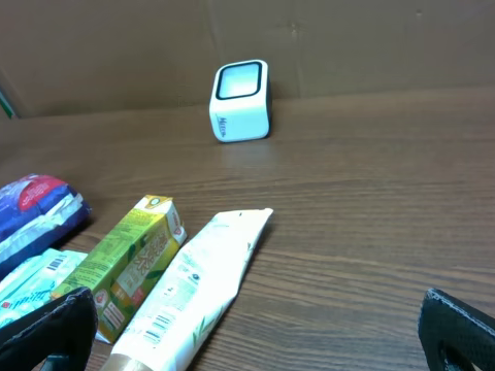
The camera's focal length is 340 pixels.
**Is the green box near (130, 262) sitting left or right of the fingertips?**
My answer: left.

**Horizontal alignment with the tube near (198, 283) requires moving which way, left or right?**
Left, as far as I can tell.

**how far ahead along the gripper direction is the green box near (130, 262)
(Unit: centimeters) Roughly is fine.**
17 cm ahead.

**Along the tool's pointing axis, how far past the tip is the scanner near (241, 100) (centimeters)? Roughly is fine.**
Estimated 44 cm.

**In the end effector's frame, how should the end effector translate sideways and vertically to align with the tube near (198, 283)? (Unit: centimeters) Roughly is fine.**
Go 5 cm left and 12 cm down.

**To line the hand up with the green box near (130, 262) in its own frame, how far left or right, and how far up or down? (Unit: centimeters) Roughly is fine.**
It's 11 cm left and 12 cm down.

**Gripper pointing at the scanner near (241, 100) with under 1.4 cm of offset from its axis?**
no

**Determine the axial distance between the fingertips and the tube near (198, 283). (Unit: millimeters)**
I'd say 151 mm.

